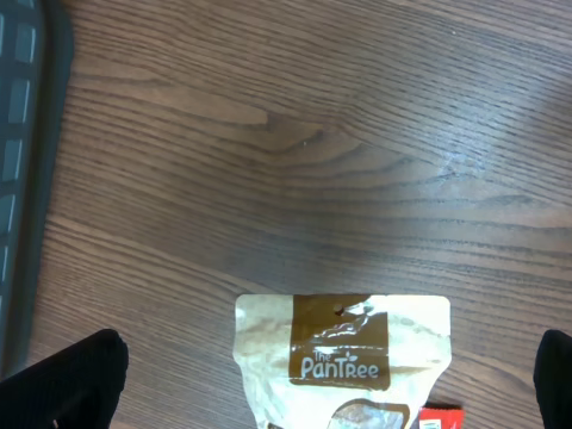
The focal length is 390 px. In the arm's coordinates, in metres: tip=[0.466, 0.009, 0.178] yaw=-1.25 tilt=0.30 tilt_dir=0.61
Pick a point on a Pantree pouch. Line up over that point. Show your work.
Pantree pouch: at (343, 358)
Where the gripper would land: (346, 221)
Offset right in the picture ~ 0.000 m
Offset up in the picture ~ -0.095 m
Picture right, in the arm's axes = (cos(yaw), sin(yaw)) = (cos(-1.25), sin(-1.25)) = (0.315, -0.949)
Picture up, in the arm's axes = (-sin(yaw), cos(yaw)) = (0.949, 0.315)
Move = offset right * picture right + offset up * picture up = 0.000 * (0.315, -0.949) + (-0.095) * (0.949, 0.315) = (-0.090, -0.030) m
Goal = tip + move = (0.466, 0.009) + (-0.090, -0.030) = (0.376, -0.021) m
Distance to move = sqrt((-0.090)**2 + (-0.030)**2) = 0.095 m
Lined up already (within 0.02 m)? 0.095 >= 0.02, so no
